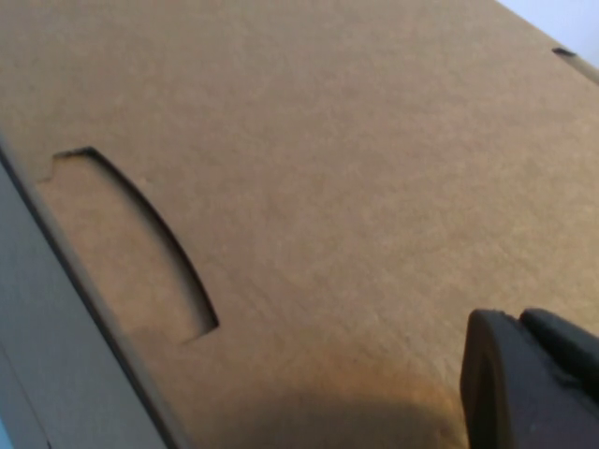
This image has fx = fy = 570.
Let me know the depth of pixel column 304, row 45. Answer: 8.2 in.
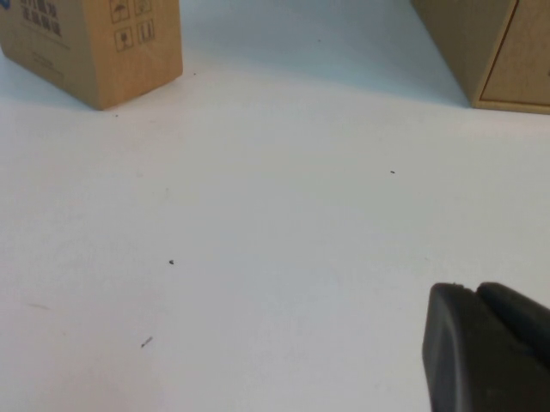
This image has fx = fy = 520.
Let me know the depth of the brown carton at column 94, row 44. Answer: 14.5 in.
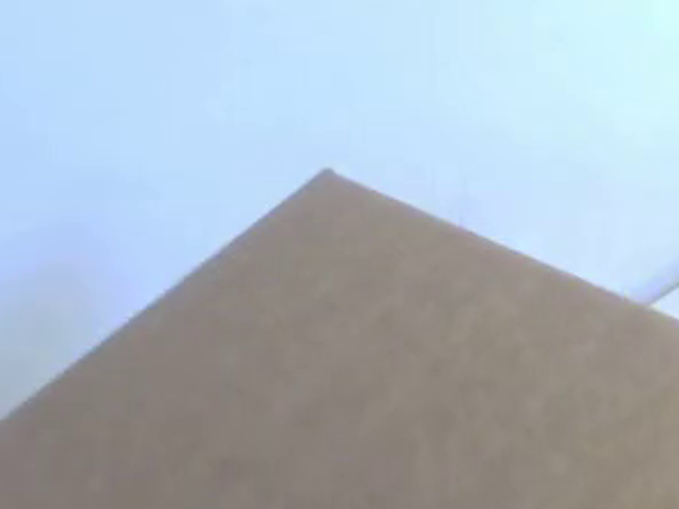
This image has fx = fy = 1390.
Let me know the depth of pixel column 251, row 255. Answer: 16.3 in.
